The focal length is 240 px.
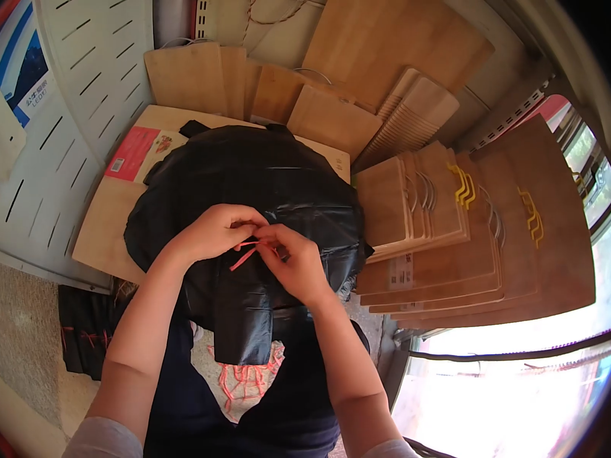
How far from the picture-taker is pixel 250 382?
715 millimetres

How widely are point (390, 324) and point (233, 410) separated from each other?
29.83 inches

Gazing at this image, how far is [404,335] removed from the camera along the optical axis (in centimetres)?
96.7

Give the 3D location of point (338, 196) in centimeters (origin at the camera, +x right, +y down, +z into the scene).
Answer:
(7.2, -7.0, 50.2)

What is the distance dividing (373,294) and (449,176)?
1.442 feet

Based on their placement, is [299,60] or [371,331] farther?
[371,331]

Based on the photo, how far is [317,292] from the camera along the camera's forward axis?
308 millimetres

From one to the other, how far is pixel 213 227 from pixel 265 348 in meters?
0.19

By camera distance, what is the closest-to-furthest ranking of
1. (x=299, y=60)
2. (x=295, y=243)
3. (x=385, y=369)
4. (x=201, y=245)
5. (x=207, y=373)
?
(x=201, y=245) → (x=295, y=243) → (x=299, y=60) → (x=207, y=373) → (x=385, y=369)

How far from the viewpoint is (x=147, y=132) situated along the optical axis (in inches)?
20.04

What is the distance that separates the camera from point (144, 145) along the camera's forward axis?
0.50 m

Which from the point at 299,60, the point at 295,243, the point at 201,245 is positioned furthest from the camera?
the point at 299,60

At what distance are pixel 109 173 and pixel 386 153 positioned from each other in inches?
34.04

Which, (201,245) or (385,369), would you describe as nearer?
(201,245)

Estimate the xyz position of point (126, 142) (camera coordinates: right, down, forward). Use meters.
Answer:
(-0.490, -0.246, 0.478)

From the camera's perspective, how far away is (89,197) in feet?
1.37

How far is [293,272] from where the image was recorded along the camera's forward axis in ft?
1.02

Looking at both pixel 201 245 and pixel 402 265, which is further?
pixel 402 265

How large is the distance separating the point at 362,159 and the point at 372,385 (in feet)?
2.38

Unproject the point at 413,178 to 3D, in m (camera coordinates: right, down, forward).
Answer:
(0.301, -0.139, 0.592)

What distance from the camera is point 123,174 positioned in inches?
17.67

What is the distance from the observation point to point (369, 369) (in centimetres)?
30.4

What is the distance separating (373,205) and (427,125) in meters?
0.33
